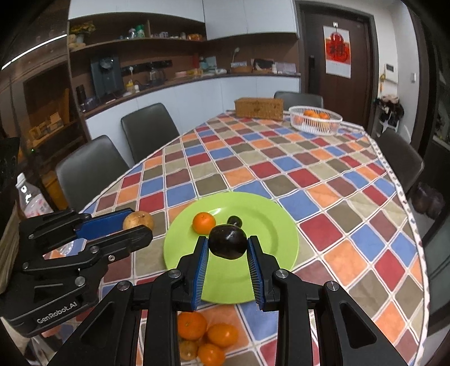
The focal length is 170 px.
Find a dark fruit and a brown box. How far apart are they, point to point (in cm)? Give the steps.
Dark fruit: at (227, 240), depth ≈ 11.4 cm
Brown box: at (267, 108), depth ≈ 79.5 cm
Difference across the image ≈ 51.1 cm
Depth difference = 79.5 − 11.4 = 68.1 cm
Total distance = √(difference across the image² + depth difference²) = √(51.1² + 68.1²) = 85.1 cm
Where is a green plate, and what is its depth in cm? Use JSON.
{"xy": [227, 280], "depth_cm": 22.8}
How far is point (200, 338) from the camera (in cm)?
16.1
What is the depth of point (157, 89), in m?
1.050
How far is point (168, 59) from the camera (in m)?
1.425
